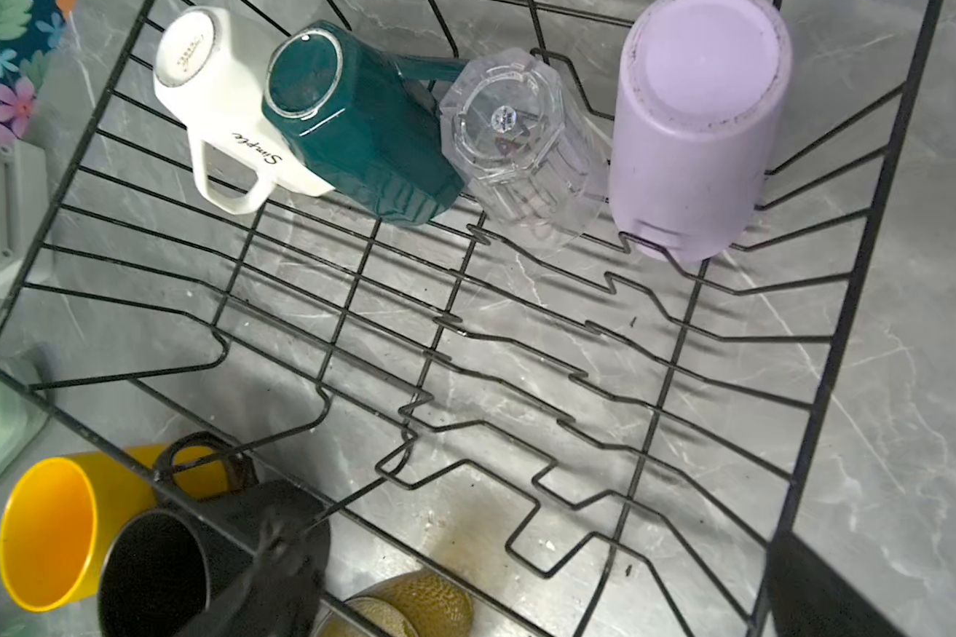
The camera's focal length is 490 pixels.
From the camera's view, compared with the green mug at [345, 99], is the dish rack at [709, 432] right or left?
A: right B: left
Answer: A
Which of the two, the lilac tumbler or the black mug at [170, 563], is farther from the gripper's fingertips right now?
A: the black mug B: the lilac tumbler
Answer: A
Which way do you shift the gripper sideways to widen the gap between it and the yellow mug at [68, 512]?
A: right B: left
Answer: A
